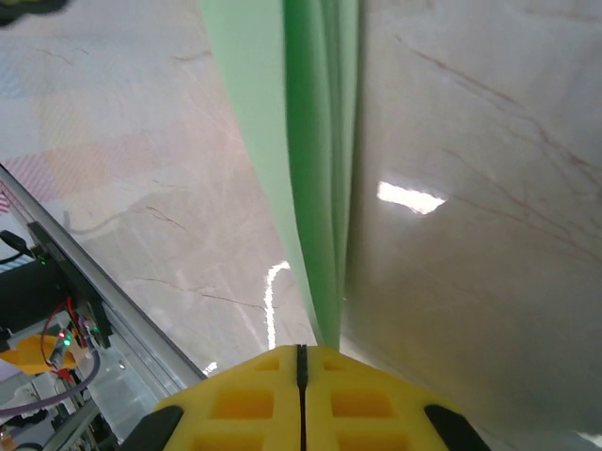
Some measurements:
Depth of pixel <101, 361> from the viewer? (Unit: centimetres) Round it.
That's 43 centimetres.

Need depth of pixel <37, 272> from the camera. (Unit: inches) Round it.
It's about 15 inches away.

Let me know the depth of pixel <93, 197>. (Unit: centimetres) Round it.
Looks like 22 centimetres.

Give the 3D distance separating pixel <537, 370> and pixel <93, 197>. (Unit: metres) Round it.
roughly 0.23 metres

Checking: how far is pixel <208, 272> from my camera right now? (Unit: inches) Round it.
Looks like 6 inches.

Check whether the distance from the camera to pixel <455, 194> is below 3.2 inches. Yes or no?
yes

